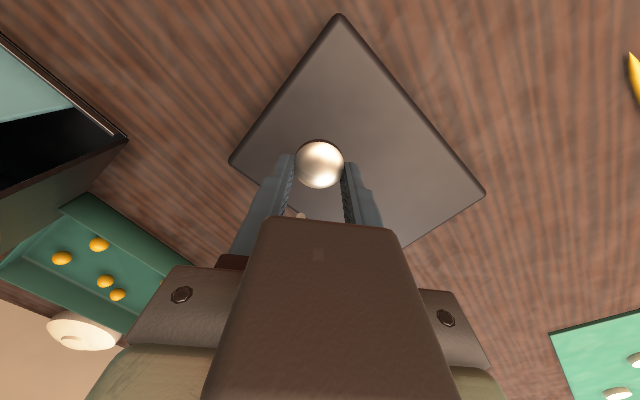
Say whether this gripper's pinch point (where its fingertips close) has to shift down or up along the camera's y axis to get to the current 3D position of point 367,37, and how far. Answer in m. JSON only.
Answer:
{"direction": "up", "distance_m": 0.130}

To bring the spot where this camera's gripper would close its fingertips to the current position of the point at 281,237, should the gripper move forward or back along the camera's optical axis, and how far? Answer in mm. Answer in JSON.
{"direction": "back", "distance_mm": 122}

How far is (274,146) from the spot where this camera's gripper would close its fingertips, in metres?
0.102

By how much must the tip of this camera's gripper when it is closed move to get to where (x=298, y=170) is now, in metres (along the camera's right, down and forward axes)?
(-0.014, 0.002, -0.008)

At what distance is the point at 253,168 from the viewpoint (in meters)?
0.264

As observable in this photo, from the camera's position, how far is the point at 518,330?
0.496m

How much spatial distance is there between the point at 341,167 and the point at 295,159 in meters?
0.033

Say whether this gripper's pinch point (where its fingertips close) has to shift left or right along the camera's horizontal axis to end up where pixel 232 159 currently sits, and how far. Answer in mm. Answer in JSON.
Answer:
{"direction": "left", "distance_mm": 99}

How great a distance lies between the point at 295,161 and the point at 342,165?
33 mm

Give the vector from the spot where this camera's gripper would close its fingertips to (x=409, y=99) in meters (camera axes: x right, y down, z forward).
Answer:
(0.090, -0.076, 0.056)

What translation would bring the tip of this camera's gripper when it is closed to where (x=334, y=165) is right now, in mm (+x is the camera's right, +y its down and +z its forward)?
(11, -1, -11)

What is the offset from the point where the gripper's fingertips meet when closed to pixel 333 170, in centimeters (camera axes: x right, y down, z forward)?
(1.1, 0.3, -0.9)

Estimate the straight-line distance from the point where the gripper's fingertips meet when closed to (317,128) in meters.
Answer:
0.088

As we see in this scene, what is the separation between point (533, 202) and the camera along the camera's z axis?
31.2 centimetres

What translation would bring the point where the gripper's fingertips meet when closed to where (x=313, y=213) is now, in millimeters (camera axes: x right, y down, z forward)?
(-7, 41, 132)

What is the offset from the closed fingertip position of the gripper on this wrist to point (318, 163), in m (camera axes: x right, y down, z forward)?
(0.000, -0.002, -0.012)

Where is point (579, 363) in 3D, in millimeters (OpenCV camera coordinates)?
(650, 410, 564)

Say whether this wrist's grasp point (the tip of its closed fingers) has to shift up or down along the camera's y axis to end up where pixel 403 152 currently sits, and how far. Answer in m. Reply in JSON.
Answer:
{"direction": "up", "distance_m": 0.030}

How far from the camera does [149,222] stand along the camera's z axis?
338 mm

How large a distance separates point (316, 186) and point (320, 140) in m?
0.034
